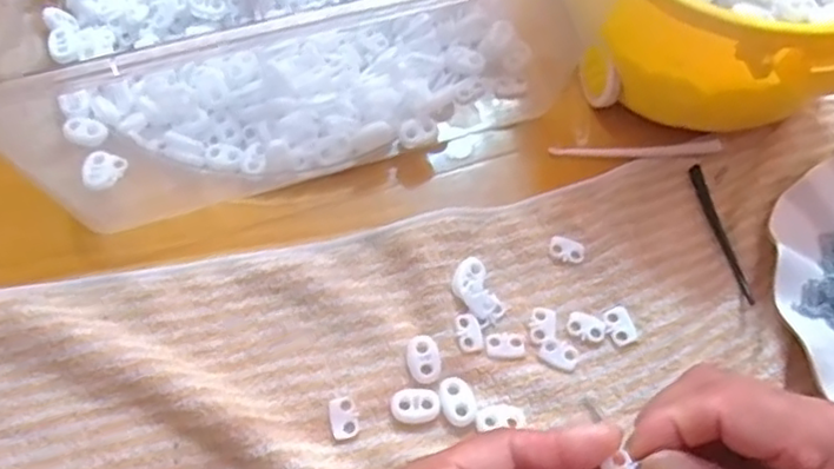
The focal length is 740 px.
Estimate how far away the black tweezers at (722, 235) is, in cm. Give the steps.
Opposite edges: (693, 164), (750, 305)
Real size across the line of sight ≈ 7.9 cm
Size in the image = sqrt((750 - 693)^2 + (305 - 164)^2) = 152 px
Depth = focal length * real size / size in the image = 740 * 7.9 / 152 = 38.5 cm
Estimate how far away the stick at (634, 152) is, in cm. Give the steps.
Opposite edges: (553, 155), (722, 144)
Real size across the line of sight ≈ 9.5 cm
Size in the image = sqrt((722 - 553)^2 + (155 - 144)^2) = 169 px
Depth = focal length * real size / size in the image = 740 * 9.5 / 169 = 41.6 cm
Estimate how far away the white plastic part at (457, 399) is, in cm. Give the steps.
Opposite edges: (457, 377), (457, 427)
Real size across the line of sight ≈ 2.3 cm
Size in the image = 427 - 377 = 50 px
Depth = focal length * real size / size in the image = 740 * 2.3 / 50 = 34.0 cm
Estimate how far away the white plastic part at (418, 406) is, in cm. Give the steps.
Opposite edges: (390, 405), (440, 405)
Real size across the line of sight ≈ 2.3 cm
Size in the image = 440 - 390 = 50 px
Depth = focal length * real size / size in the image = 740 * 2.3 / 50 = 34.0 cm
